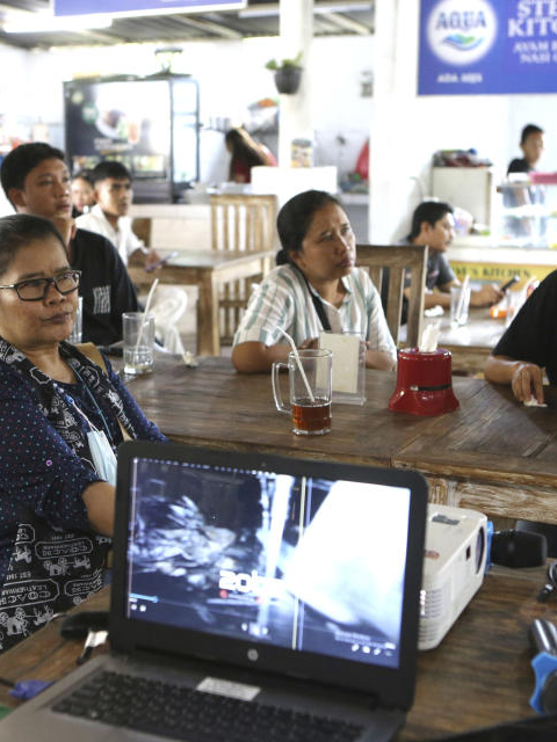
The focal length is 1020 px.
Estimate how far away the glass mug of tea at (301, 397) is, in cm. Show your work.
Opposite edges: (301, 349), (301, 435)
Actual span ≈ 17.3 cm
Span in the image = 435 - 349 = 86 px
Distance from the camera = focal length × actual span / span in the image = 1020 × 17.3 / 86 = 205.2 cm
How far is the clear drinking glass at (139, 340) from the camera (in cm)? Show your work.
Opposite edges: (137, 312), (137, 375)
Actual span ≈ 16.5 cm
Span in the image = 375 - 312 = 63 px
Distance from the camera = focal length × actual span / span in the image = 1020 × 16.5 / 63 = 267.1 cm
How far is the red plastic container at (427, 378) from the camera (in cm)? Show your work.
Opposite edges: (389, 402), (458, 402)
Actual span ≈ 14.9 cm
Span in the image = 458 - 389 = 69 px
Distance from the camera = focal length × actual span / span in the image = 1020 × 14.9 / 69 = 220.3 cm
